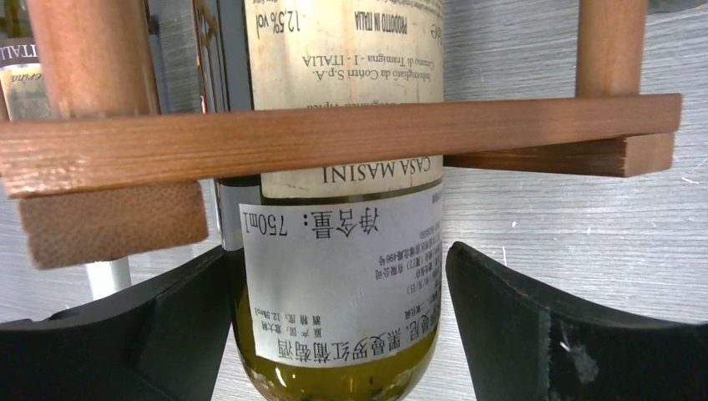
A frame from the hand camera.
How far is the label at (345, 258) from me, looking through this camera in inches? 3.5 inches
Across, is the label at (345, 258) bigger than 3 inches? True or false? False
